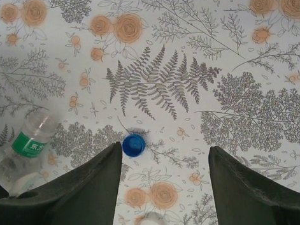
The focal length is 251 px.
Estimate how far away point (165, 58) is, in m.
0.338
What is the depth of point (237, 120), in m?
0.329
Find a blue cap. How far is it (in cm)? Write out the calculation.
Location: (133, 145)
Edges: (128, 135), (138, 155)
Apparent size = sqrt((138 - 128)^2 + (155 - 135)^2) = 22 px
Physical size: about 3.1 cm
Depth = focal length * physical size / apparent size = 251 * 3.1 / 22 = 35.4 cm
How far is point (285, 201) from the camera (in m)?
0.066
